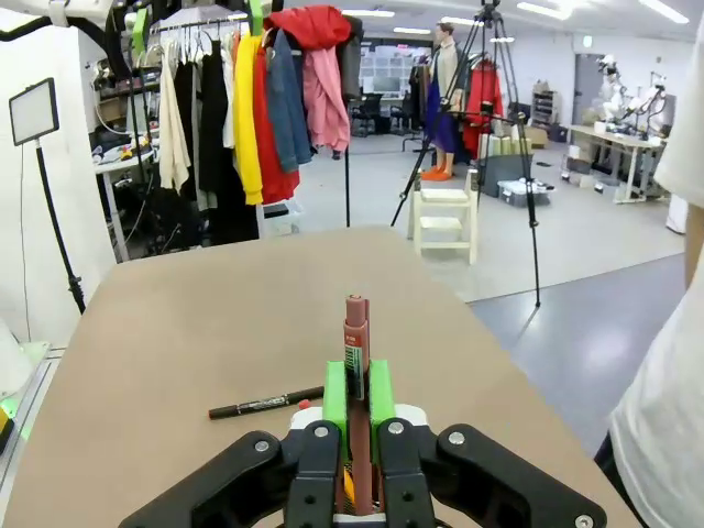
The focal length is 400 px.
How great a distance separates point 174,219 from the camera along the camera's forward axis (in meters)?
2.63

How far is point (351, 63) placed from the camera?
1.66 m

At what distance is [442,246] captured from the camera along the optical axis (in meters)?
2.67

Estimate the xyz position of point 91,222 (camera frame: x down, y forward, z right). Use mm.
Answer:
(-231, 1482, -1146)

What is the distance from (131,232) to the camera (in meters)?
2.70

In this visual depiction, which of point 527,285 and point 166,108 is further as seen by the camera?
point 527,285

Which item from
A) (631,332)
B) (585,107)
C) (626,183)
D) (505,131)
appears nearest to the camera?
(631,332)

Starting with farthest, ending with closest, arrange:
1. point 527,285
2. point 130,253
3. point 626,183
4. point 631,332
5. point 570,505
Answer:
point 626,183 → point 130,253 → point 527,285 → point 631,332 → point 570,505

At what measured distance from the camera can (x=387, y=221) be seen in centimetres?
328.3

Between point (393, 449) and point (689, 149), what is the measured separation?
1.575 feet

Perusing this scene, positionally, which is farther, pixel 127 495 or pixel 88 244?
pixel 88 244

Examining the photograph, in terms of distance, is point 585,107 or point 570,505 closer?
point 570,505

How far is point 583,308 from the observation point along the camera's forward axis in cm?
216.7

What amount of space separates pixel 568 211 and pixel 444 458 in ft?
13.65

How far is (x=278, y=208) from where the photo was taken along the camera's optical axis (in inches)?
134.74

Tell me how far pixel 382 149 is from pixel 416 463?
6169 millimetres

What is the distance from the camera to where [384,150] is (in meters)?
5.92

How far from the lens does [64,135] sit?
121.3cm

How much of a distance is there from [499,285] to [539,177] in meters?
3.09

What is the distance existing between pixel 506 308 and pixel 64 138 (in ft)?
7.79

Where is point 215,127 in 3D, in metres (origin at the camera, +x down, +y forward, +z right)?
(-0.604, 1.486, -0.563)

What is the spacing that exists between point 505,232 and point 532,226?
1.16 meters

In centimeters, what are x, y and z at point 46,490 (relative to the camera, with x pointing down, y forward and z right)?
(22.2, 28.0, -31.8)
